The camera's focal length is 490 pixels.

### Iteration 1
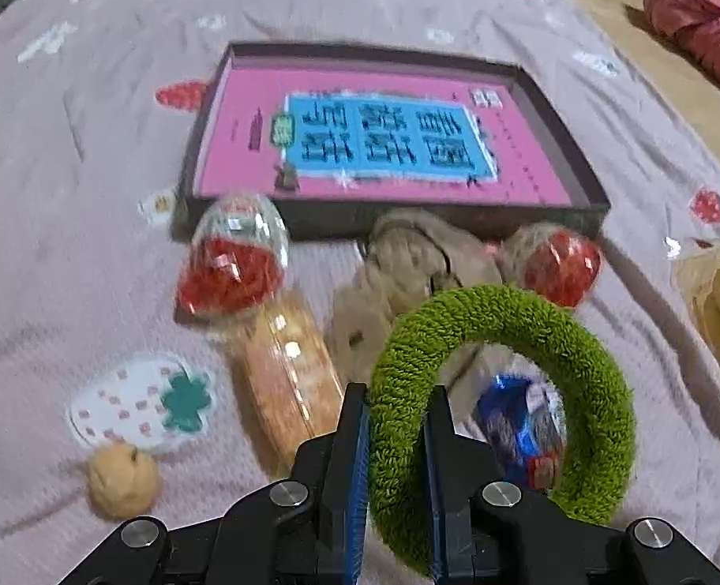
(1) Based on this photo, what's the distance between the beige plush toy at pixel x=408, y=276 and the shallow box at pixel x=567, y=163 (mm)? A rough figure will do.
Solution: 234
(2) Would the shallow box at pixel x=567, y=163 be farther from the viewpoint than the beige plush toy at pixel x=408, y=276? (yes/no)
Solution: yes
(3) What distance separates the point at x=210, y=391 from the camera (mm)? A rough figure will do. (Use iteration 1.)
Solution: 234
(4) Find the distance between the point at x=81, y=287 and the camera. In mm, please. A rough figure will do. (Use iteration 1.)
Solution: 260

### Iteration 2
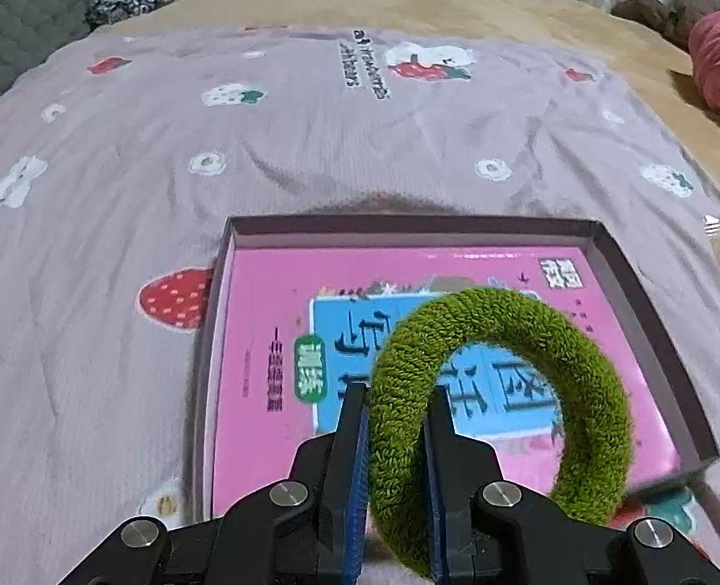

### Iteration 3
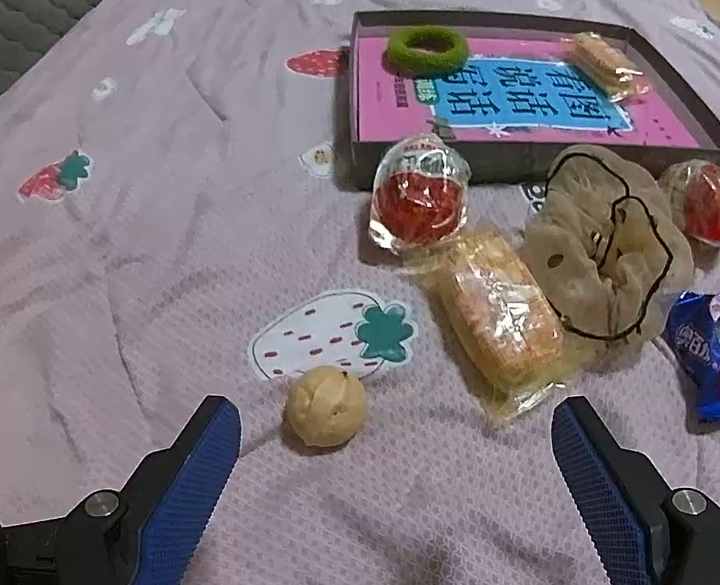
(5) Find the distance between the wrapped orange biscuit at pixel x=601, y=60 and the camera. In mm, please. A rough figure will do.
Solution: 370
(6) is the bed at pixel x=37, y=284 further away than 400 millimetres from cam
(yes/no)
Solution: no

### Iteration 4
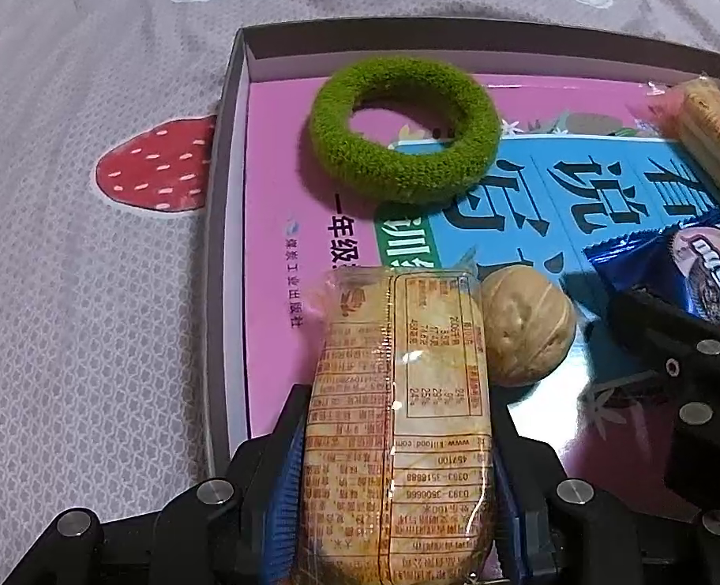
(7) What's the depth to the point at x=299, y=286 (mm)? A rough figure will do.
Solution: 157

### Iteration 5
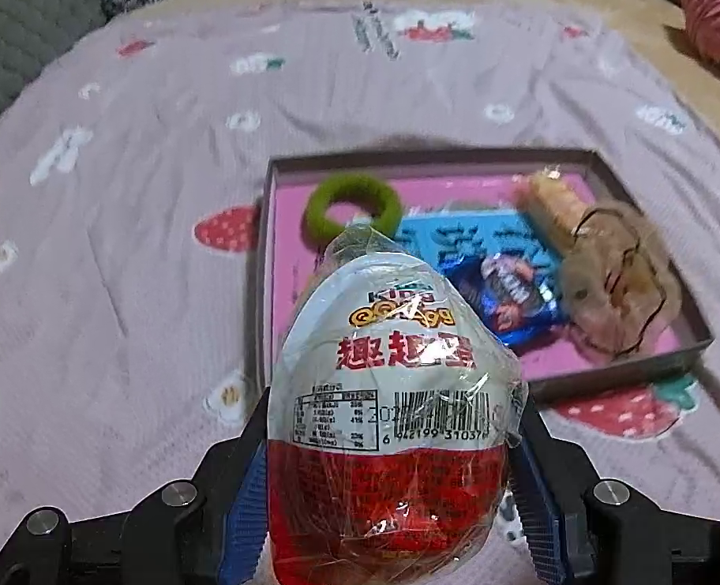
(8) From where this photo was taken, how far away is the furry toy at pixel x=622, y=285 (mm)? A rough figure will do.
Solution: 304
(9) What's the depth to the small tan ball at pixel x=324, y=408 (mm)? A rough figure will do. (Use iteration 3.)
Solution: 195
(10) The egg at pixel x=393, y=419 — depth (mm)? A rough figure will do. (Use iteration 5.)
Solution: 82

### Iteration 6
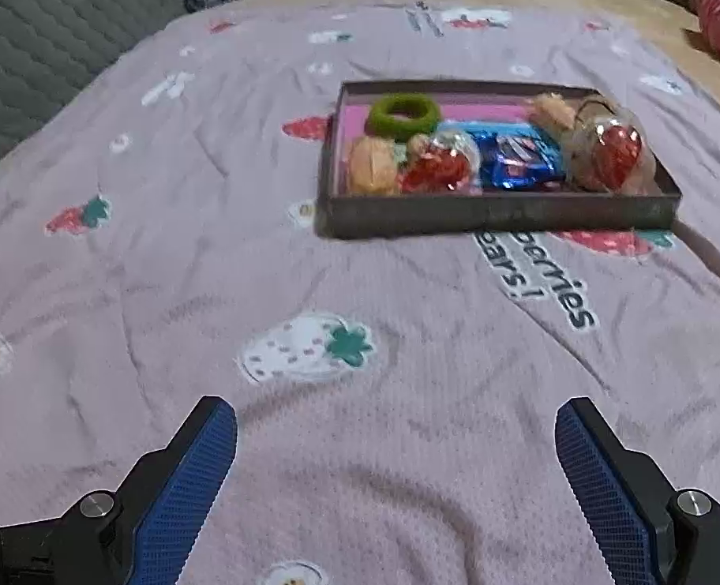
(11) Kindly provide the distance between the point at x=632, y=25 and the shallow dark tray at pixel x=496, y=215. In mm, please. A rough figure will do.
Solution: 925
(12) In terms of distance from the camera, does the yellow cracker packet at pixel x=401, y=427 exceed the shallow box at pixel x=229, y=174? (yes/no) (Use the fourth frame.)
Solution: no
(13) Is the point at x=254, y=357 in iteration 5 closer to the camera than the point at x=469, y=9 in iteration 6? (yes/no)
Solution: yes
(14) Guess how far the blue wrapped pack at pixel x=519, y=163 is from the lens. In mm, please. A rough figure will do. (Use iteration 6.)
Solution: 392
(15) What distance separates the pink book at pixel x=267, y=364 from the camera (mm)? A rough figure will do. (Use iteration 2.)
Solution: 302
